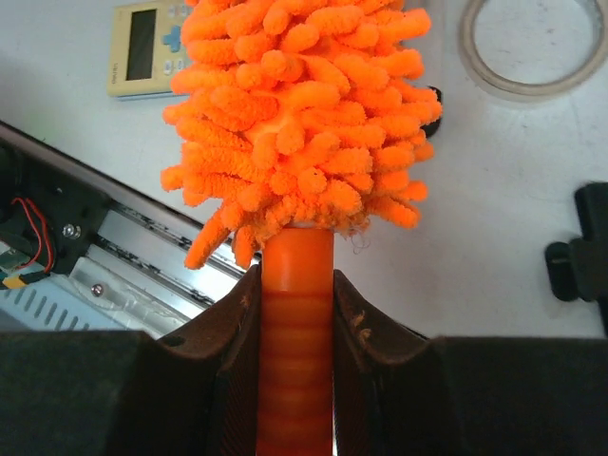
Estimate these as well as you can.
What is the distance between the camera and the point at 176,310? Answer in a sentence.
The distance from the camera to the point at 176,310 comes out to 10.6 inches.
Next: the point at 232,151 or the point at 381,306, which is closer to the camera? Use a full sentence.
In the depth comparison of the point at 232,151 and the point at 381,306, the closer one is the point at 232,151.
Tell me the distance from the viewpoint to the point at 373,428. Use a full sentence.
The photo places the point at 373,428 at a depth of 2.4 inches.
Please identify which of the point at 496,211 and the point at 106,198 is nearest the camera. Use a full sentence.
Between the point at 106,198 and the point at 496,211, the nearer to the camera turns out to be the point at 496,211.
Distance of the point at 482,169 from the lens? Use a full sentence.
Along the camera's viewing axis, the point at 482,169 is 9.7 inches out.
